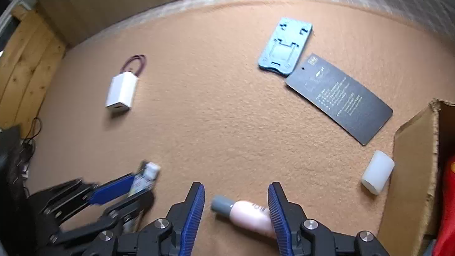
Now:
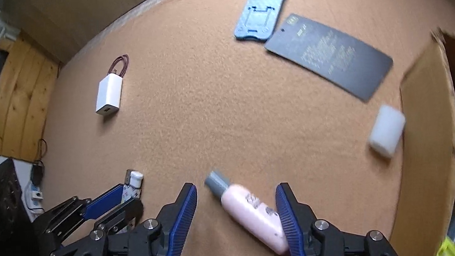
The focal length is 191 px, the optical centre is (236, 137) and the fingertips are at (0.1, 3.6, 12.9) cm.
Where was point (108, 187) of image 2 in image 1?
[117, 176]
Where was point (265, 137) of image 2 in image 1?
[274, 164]
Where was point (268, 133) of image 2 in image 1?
[278, 161]
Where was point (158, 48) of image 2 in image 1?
[179, 57]
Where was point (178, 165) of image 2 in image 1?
[188, 176]
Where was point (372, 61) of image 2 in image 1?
[375, 110]
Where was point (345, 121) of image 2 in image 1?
[344, 159]
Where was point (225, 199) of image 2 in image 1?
[233, 212]
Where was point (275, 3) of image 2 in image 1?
[300, 40]
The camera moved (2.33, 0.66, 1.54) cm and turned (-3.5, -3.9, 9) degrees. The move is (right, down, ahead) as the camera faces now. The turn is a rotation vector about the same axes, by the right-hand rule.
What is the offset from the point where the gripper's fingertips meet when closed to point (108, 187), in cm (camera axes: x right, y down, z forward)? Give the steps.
In image 1: (117, 176)
Lens distortion: too large to triangulate
Depth ≈ 19.6 cm
Right of the camera ≈ -16.2 cm
Down from the camera ≈ 6.4 cm
Offset = (right, down, depth) - fingertips = (-16.2, 6.4, 19.6) - (0.1, 3.6, 12.9) = (-16.3, 2.8, 6.7) cm
Between the fingers? no
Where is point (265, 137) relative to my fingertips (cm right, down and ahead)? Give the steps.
In image 1: (274, 164)
Lens distortion: small
Corrected for the turn = (274, 164) rotated by (3.5, 3.9, -9) degrees = (290, 145)
Parallax in x = 290 - 265 = 25 px
Pixels from centre = 290 - 236 = 54 px
Depth = (focal length * move right - pixels from centre * move ahead) / parallax = (191 * 2.33 - 54 * 1.54) / 25 = (445.03 - 83.16) / 25 = 361.87 / 25 = 14.5 cm
Right of the camera = (x - centre x) * depth / focal length = (265 - 236) * 14.5 / 191 = 2.2 cm
Down from the camera = (y - centre y) * depth / focal length = (137 - 137) * 14.5 / 191 = 0.0 cm
Offset = (right, down, depth) - fingertips = (2.2, 0.0, 14.5) - (0.1, 3.6, 12.9) = (2.1, -3.6, 1.6) cm
Between the fingers? no
